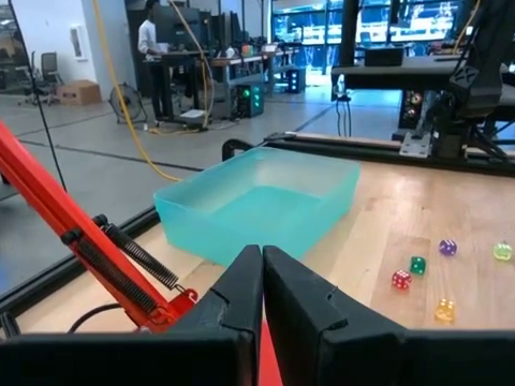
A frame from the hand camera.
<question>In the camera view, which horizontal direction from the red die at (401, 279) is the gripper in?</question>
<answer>left</answer>
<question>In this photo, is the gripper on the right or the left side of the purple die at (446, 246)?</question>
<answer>left</answer>
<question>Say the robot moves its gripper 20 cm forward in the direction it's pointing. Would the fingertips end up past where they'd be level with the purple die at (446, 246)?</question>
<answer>No</answer>
